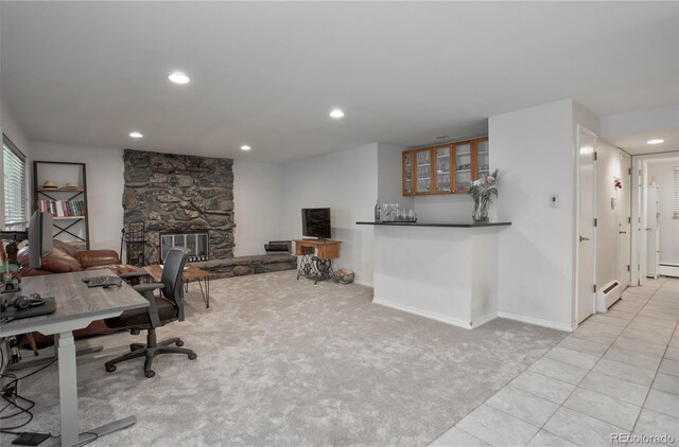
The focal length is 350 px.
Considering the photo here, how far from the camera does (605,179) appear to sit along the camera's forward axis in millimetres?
4270

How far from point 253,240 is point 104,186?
2817mm

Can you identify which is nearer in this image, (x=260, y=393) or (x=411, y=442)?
(x=411, y=442)

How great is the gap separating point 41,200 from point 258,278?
11.3ft

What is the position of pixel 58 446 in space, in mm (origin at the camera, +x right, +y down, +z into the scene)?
(-1449, 1153, 1797)

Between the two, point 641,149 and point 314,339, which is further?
point 641,149

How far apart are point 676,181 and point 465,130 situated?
16.1 feet

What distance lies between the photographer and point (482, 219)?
3.92 m

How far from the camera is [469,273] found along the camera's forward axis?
3.58m

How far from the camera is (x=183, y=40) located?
86.2 inches

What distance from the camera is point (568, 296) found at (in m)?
3.45

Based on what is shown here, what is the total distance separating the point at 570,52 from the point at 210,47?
243 centimetres

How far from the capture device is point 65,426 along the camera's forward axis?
1.77 metres

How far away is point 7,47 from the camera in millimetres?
2262

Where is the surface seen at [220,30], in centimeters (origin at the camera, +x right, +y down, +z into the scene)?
(-71, -115, 207)

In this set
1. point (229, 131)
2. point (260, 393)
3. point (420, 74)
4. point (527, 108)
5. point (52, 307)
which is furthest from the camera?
point (229, 131)

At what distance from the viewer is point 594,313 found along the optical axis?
13.2ft

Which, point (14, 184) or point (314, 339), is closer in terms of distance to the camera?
point (314, 339)

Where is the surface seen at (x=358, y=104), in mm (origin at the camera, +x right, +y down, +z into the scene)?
(188, -1206, 3516)

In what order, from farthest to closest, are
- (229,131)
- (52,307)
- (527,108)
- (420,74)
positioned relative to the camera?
1. (229,131)
2. (527,108)
3. (420,74)
4. (52,307)

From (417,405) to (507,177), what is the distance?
274 centimetres

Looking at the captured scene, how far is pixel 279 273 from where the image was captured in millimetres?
6738

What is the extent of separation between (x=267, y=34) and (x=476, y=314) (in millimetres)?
3207
